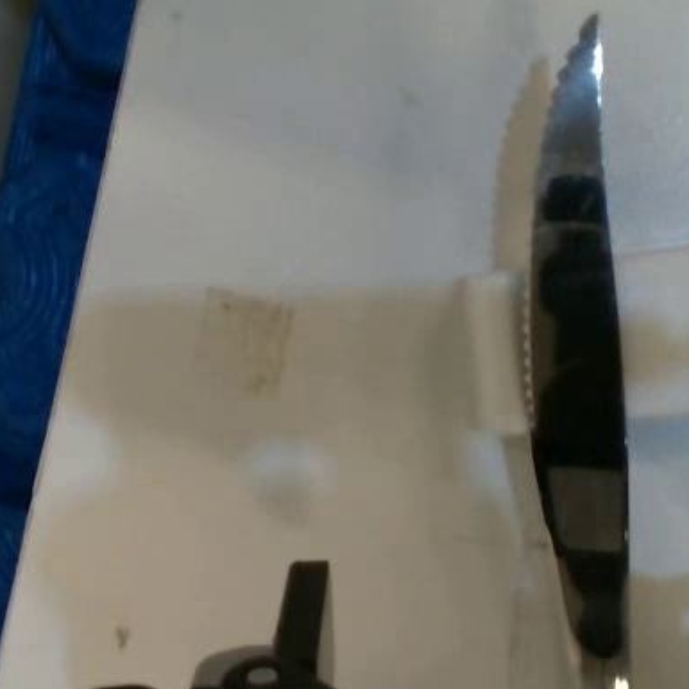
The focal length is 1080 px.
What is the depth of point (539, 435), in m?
0.19
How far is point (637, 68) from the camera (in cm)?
21.1
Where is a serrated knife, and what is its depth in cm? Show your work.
Position in the image: (578, 330)
Edges: (526, 392), (622, 387)
Size in pixels = √((622 - 526)² + (392 - 387)²) = 96 px
Real size ≈ 1.7 cm
Distance = focal length × real size / size in pixels = 1080 × 1.7 / 96 = 19.1 cm
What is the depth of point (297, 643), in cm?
14.2
